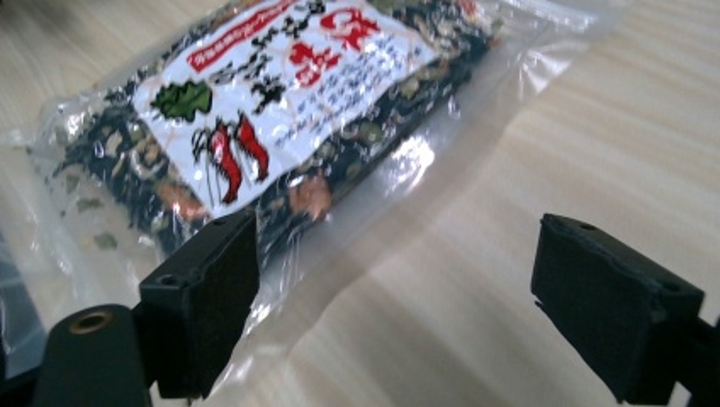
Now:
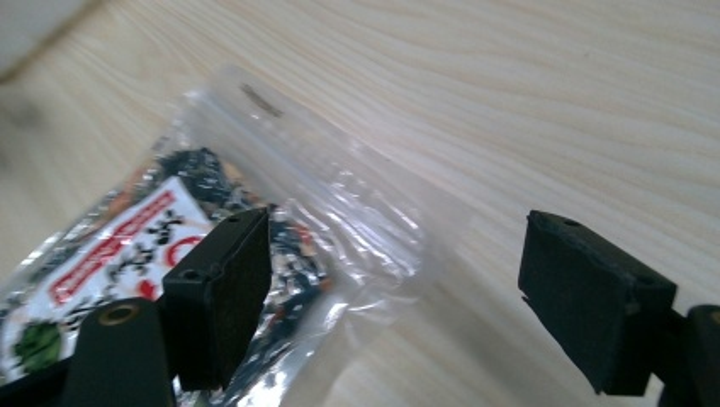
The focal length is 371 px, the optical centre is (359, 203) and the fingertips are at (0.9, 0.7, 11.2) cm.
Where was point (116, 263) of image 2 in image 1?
[261, 35]
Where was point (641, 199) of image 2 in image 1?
out of view
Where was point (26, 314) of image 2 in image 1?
[163, 79]
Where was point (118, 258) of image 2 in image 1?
[263, 31]
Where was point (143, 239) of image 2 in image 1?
[292, 14]
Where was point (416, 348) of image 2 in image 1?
[590, 95]
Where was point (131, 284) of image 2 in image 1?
[282, 47]
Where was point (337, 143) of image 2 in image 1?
out of view
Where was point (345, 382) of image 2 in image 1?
[518, 125]
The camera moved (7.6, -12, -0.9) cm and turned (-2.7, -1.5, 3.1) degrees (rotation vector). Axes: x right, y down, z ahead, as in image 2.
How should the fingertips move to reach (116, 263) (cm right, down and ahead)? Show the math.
In image 1: (261, 35)
Lens distortion: small
Without the rotation = (261, 35) rotated by (2.7, 1.5, -3.1) degrees = (260, 20)
Disparity in y = 20 − 263 = -243 px
Pixels from centre = 20 − 203 = -183 px
Depth = (focal length × move down − pixels from centre × move ahead) ÷ disparity = (371 × (-12) − (-183) × (-0.9)) ÷ (-243) = (-4452 − 164.7) ÷ (-243) = -4616.7 ÷ (-243) = 19.0 cm
Right of the camera ≈ -12.6 cm
Down from the camera ≈ 3.1 cm
From the fingertips = (right, down, depth) − fingertips = (-12.6, 3.1, 19.0) − (0.9, 0.7, 11.2) = (-13.5, 2.4, 7.8) cm
Between the fingers? no
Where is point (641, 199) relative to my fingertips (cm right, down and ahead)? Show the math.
In image 1: out of view, so can't triangulate
Depth by eye ≈ 14.9 cm
Right of the camera ≈ 11.5 cm
Down from the camera ≈ -0.2 cm
From the fingertips = (right, down, depth) − fingertips = (11.5, -0.2, 14.9) − (0.9, 0.7, 11.2) = (10.6, -0.9, 3.7) cm
Between the fingers? no
